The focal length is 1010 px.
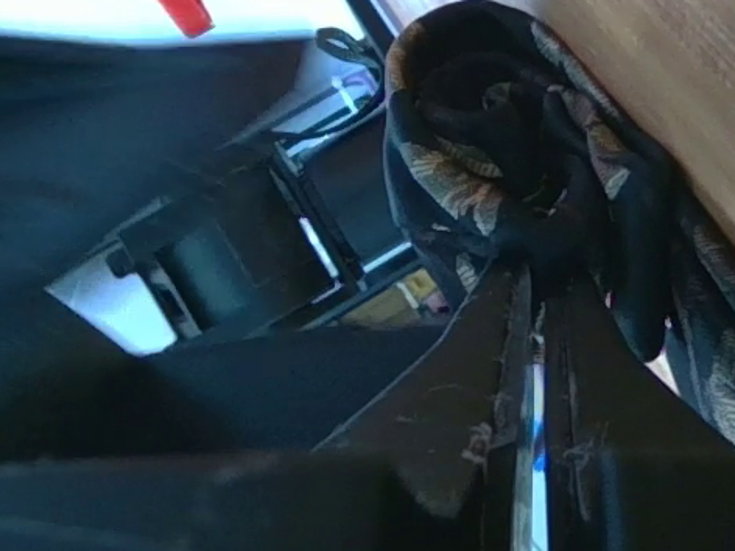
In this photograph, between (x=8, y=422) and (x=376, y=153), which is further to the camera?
(x=376, y=153)

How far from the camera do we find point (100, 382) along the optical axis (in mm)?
217

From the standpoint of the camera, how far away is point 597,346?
10.4 centimetres

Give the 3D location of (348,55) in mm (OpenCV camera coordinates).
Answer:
(-9, -111, 506)

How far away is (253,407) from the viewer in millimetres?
207

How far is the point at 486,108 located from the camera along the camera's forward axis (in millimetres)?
157

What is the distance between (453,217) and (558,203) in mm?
15

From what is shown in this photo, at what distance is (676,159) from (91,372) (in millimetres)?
129

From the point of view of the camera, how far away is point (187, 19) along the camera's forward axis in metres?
0.401

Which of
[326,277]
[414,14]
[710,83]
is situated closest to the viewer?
[710,83]

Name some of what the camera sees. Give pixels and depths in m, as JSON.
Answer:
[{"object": "small started coil", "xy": [502, 129], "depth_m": 0.151}]

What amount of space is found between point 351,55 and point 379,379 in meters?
0.333

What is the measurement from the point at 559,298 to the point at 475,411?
3.7 cm

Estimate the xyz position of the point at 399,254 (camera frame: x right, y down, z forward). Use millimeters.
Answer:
(16, -10, 480)

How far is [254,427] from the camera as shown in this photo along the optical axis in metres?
0.205

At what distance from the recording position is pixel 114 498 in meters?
0.037

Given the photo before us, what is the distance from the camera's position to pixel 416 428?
86 mm

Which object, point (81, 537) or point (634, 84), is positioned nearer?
point (81, 537)
